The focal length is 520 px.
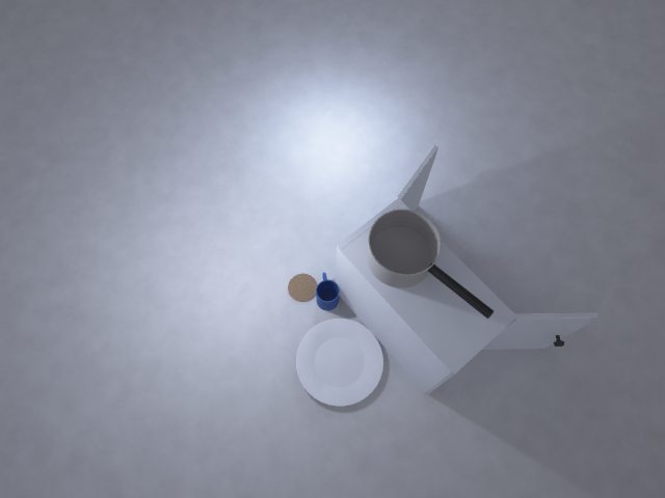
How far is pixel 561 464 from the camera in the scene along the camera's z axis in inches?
56.49

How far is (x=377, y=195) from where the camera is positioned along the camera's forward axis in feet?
5.765

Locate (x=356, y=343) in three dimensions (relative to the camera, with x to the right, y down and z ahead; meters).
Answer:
(0.073, 0.283, 1.555)

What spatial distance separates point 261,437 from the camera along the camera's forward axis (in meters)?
1.453

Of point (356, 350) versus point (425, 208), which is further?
point (425, 208)

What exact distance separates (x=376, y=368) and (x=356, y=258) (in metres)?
0.396

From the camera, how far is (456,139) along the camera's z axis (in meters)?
1.849

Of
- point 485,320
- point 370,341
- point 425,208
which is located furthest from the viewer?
point 425,208

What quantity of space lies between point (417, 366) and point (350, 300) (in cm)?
27.6

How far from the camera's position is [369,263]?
49.82 inches

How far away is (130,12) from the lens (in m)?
2.066

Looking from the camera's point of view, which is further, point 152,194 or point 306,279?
point 152,194

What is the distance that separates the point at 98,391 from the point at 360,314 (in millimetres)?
784

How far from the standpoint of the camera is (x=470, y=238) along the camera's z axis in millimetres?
1699

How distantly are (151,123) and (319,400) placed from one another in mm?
1133

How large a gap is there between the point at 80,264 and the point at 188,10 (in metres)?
1.104

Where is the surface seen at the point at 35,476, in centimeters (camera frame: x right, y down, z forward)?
(-79.8, 61.4, 140.7)

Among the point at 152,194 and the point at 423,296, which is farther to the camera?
the point at 152,194

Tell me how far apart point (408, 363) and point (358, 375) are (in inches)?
6.33

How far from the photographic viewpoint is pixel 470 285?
127.2cm

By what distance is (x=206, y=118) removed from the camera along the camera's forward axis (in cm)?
187.2

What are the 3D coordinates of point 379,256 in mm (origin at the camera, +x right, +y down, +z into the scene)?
(117, 19, 1295)

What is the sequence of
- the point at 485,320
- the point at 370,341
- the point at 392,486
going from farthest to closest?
1. the point at 370,341
2. the point at 392,486
3. the point at 485,320
